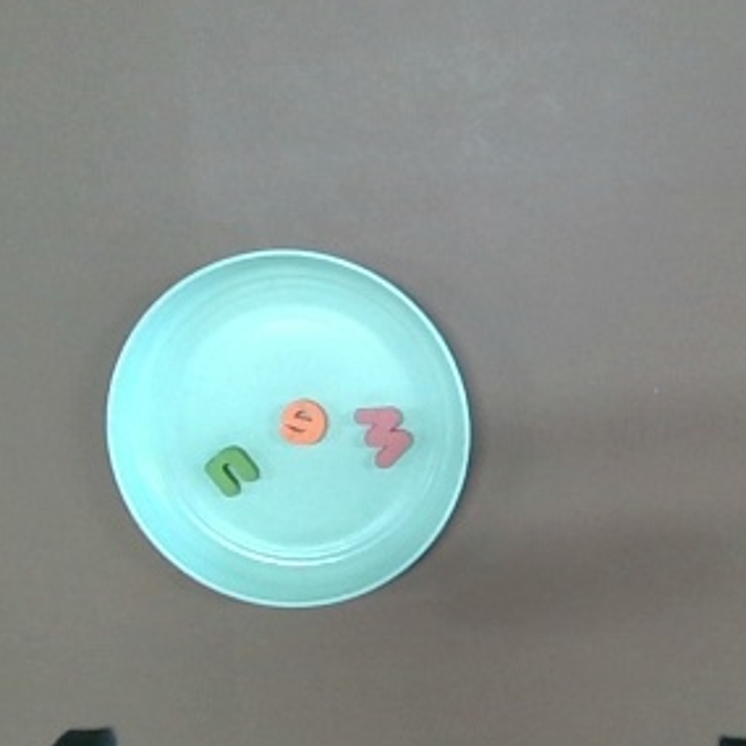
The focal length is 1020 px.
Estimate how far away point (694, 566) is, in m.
0.582
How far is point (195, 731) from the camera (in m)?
0.603
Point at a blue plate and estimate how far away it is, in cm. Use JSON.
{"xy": [286, 391], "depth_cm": 56.8}
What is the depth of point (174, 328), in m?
0.555
